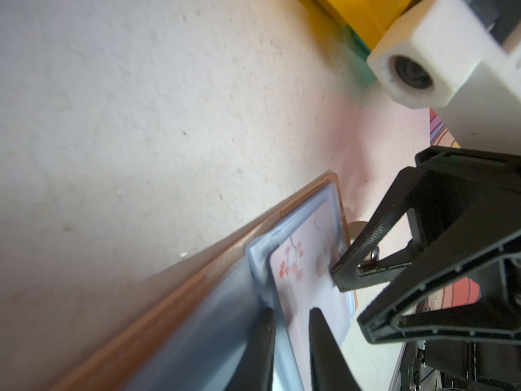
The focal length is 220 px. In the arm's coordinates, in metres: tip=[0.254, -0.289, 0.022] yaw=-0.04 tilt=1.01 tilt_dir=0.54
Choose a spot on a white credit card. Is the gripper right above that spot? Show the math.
White credit card: at (302, 275)
Going straight down, the gripper lands at: (271, 314)
Gap right in the image: about 0.022 m
Gap up in the image: about 0.011 m
Image right, in the arm's axes = (cos(yaw), sin(yaw)) = (cos(-0.04), sin(-0.04)) = (0.999, -0.040)
Image up, in the arm's axes = (-sin(yaw), cos(yaw)) = (0.040, 0.999)
Move = gap right * image right + gap up * image up = 0.022 * (0.999, -0.040) + 0.011 * (0.040, 0.999) = (0.022, 0.010) m
Goal = tip + move = (0.254, -0.289) + (0.022, 0.010) = (0.276, -0.279) m
Length of the move = sqrt(0.022^2 + 0.010^2) = 0.024 m
Lined up (within 0.02 m)? 0.024 >= 0.02, so no
